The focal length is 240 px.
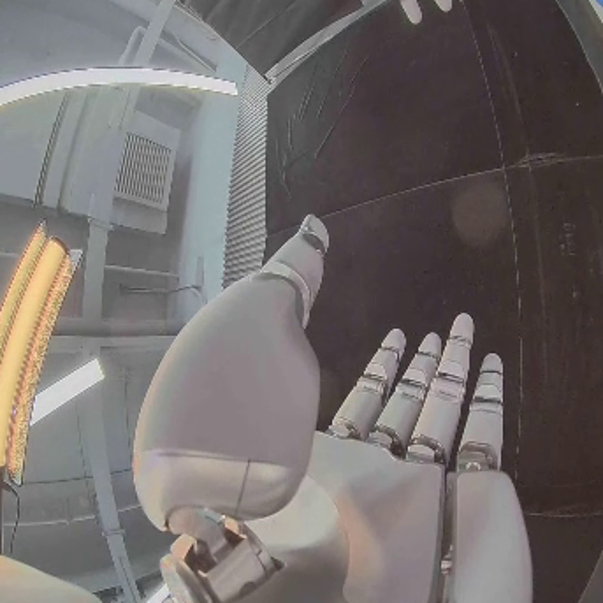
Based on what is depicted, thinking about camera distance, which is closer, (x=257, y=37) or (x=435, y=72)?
(x=435, y=72)

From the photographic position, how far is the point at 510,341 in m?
0.375

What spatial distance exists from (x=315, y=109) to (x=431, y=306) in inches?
27.10

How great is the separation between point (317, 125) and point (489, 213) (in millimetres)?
617

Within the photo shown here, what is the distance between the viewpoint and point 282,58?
873 millimetres

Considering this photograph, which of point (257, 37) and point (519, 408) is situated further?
point (257, 37)

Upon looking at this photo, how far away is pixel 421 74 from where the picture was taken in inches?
19.88

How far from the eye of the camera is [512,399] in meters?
0.366

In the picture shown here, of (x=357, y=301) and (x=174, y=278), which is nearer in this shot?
(x=357, y=301)

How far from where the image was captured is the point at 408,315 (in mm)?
543

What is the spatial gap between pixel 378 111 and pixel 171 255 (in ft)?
5.702

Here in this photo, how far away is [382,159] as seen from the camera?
1.969ft

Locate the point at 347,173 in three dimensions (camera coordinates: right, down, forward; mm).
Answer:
(137, -316, 680)

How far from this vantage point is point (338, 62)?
2.297ft

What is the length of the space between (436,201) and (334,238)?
1.016 feet

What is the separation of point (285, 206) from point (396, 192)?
431 millimetres

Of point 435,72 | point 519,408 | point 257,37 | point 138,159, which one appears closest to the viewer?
point 519,408

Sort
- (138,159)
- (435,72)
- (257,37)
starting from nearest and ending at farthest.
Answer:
(435,72) → (257,37) → (138,159)

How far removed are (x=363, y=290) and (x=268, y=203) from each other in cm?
52.9

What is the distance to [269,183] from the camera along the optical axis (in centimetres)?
93.5

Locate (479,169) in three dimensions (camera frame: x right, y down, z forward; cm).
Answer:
(41.4, -25.0, 42.7)

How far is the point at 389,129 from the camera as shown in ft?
1.912

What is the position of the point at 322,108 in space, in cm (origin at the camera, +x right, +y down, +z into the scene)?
(6.8, -56.0, 74.8)
